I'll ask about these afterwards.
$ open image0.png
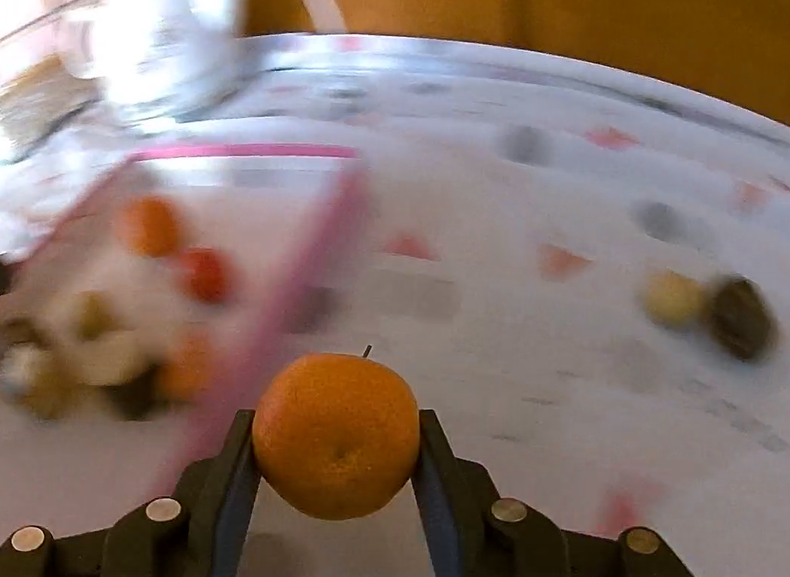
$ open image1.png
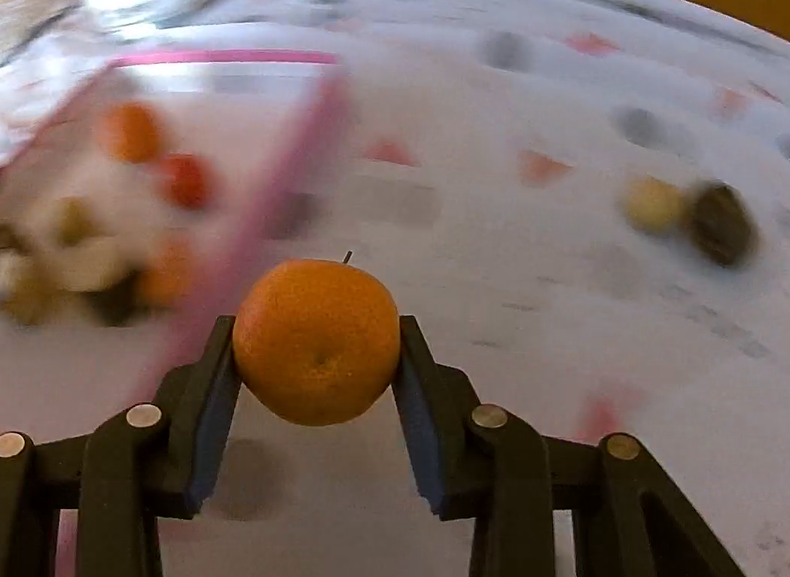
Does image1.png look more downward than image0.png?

yes

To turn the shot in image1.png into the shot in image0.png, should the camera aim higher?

yes

